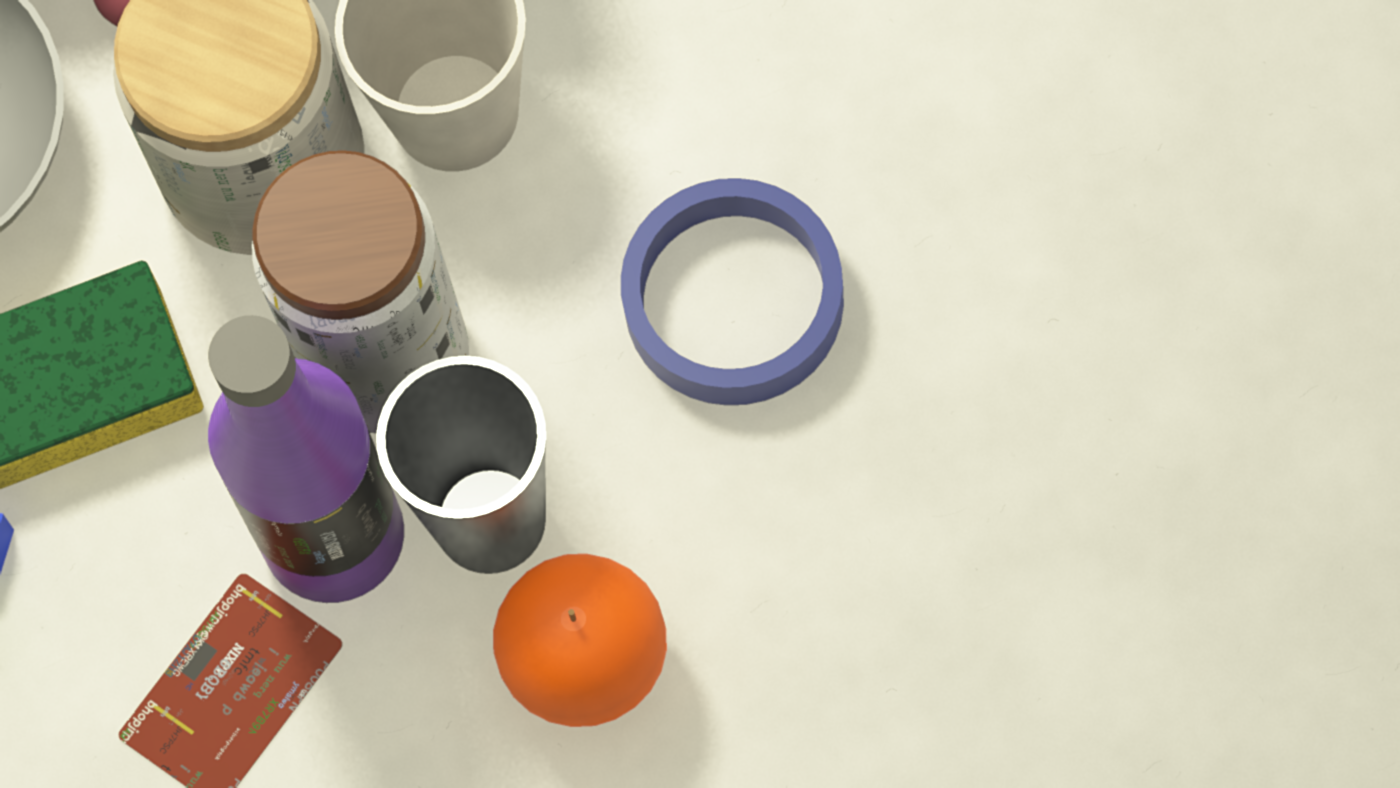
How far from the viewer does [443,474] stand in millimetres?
1845

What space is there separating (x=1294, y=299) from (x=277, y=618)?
17.41 inches

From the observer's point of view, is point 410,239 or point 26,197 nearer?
point 410,239

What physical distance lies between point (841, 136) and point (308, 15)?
24.6 centimetres

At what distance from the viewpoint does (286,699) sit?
6.040ft

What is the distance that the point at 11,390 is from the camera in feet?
6.091

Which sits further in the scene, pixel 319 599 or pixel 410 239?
pixel 319 599

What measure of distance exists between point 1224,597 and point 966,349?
150 millimetres

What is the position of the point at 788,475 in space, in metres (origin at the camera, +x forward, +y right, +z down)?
(1.860, 0.037, 0.034)

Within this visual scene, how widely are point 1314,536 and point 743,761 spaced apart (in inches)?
9.90

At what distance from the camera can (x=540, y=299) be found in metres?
1.890

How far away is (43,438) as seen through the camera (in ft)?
6.067

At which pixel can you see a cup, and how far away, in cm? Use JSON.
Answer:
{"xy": [438, 73], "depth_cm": 192.1}

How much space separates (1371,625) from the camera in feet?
5.992

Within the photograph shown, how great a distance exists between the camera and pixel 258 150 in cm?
179.8

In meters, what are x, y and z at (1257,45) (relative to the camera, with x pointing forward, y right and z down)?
(1.909, 0.237, -0.148)

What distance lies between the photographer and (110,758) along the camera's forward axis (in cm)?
183.8

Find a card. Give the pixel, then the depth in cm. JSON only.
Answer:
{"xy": [230, 687], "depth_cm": 184.4}
